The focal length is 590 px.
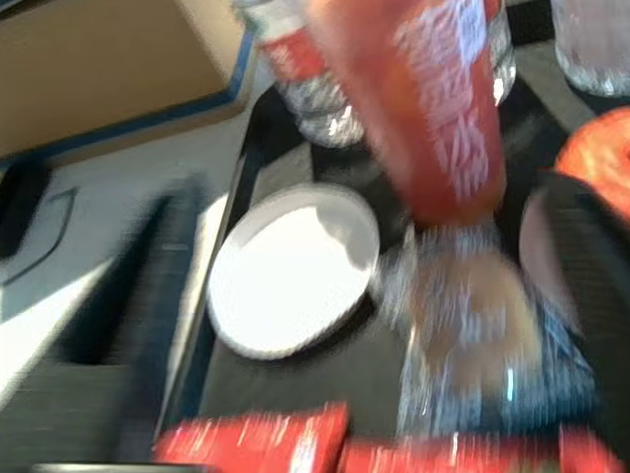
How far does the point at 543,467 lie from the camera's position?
22.3 centimetres

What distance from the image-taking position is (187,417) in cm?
31.9

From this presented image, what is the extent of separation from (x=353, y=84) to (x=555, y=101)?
0.177 meters

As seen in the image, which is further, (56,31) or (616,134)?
(56,31)

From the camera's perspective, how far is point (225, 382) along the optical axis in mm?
330

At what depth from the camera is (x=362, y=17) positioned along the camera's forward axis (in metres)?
0.212

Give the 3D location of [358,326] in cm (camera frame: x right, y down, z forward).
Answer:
(2.3, 4.7, 31.6)

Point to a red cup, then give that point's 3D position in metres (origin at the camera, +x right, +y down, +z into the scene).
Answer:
[416,57], at (0.040, -0.071, 0.229)

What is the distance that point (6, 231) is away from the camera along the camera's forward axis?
0.485 meters

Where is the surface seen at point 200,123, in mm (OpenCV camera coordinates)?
(-96, -95, 490)

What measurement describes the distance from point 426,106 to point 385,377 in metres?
0.132

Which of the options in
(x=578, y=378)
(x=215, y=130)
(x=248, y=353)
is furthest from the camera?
(x=215, y=130)

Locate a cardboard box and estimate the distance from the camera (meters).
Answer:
(59, 66), 0.448 meters

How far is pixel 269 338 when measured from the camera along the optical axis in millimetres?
326

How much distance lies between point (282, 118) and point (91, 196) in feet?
0.582

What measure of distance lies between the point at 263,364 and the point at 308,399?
36mm

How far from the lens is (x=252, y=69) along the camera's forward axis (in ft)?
1.677

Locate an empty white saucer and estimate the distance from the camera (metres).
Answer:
(293,267), 0.354 metres

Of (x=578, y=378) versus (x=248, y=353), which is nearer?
(x=578, y=378)

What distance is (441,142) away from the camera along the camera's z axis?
269mm
